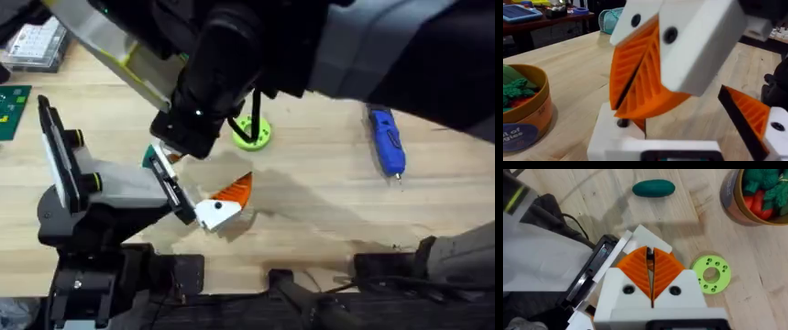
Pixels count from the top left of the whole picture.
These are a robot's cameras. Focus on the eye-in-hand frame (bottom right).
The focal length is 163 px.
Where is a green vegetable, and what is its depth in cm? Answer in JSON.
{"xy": [653, 188], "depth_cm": 33.4}
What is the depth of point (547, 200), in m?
0.355
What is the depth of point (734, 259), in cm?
37.4
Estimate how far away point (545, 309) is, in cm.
142.2
